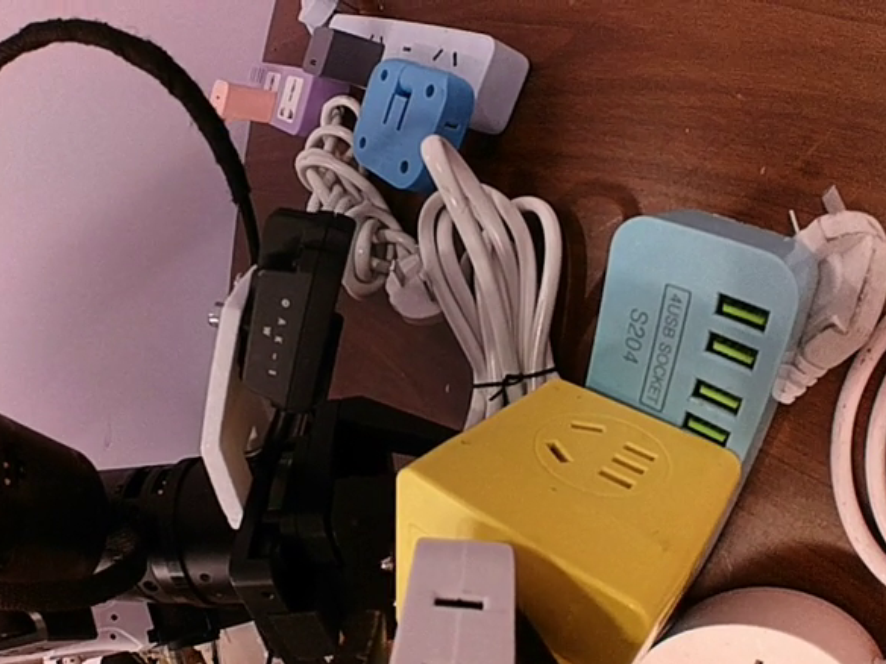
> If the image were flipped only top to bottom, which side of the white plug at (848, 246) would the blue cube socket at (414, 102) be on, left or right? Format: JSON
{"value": "left"}
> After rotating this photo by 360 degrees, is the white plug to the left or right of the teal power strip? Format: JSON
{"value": "right"}
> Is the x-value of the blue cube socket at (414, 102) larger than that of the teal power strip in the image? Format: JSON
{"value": "no"}
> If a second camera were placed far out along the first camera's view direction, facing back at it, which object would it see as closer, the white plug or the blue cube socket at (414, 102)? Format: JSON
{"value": "the blue cube socket"}
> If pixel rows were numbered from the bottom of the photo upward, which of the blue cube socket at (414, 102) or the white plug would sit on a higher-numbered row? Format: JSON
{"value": "the blue cube socket"}
